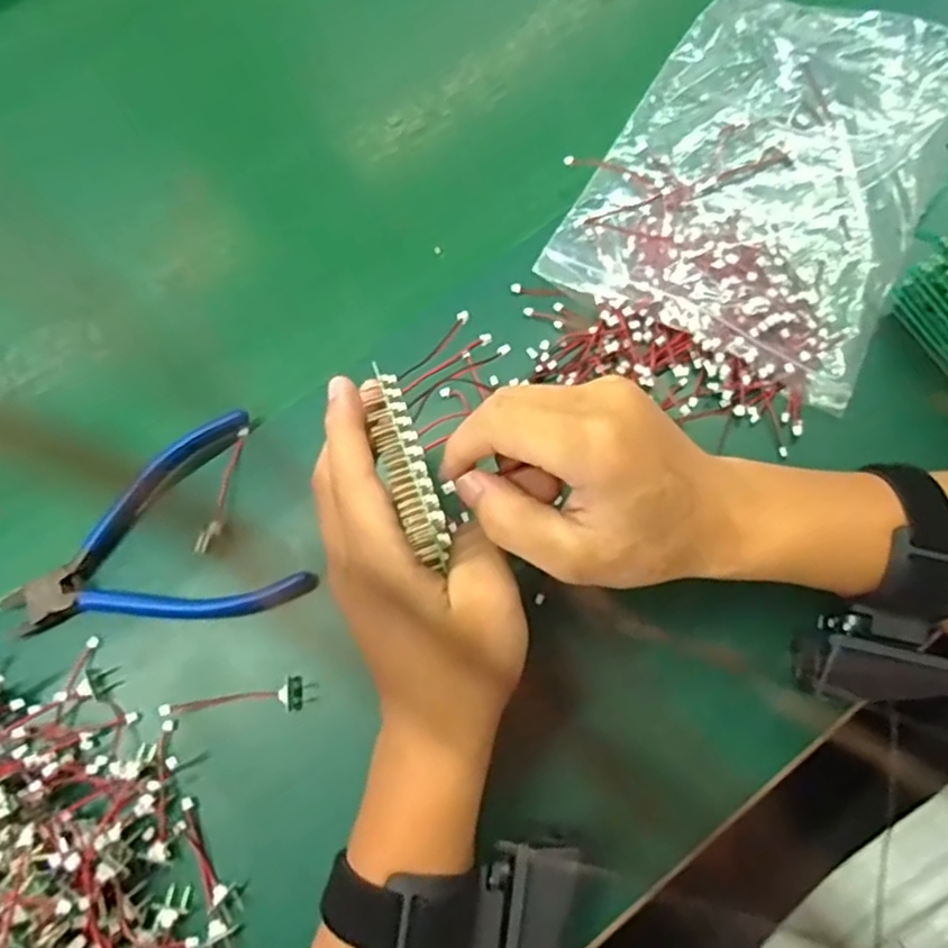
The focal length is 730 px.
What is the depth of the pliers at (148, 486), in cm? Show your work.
Edges: (0, 605), (318, 579)
True size across the line of sight ≈ 15.6 cm
Apparent size = √((318 - 0)² + (605 - 579)²) = 319 px
Distance from the camera = focal length × true size / apparent size = 730 × 15.6 / 319 = 35.7 cm
